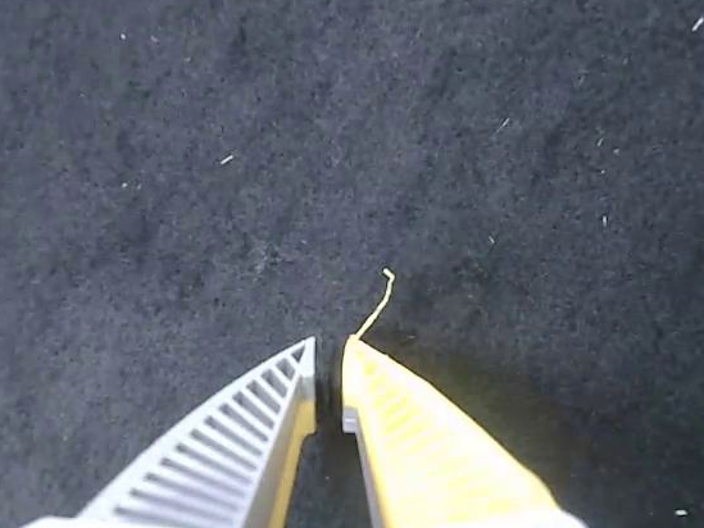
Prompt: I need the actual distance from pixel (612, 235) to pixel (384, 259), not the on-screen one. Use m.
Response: 0.054 meters

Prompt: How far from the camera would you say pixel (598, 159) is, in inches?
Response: 5.5 inches

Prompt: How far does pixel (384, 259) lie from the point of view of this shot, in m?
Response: 0.144 meters

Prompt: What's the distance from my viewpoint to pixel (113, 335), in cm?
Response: 15.0 centimeters

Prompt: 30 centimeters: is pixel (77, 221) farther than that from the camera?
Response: No

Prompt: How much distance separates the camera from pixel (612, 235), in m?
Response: 0.138 meters

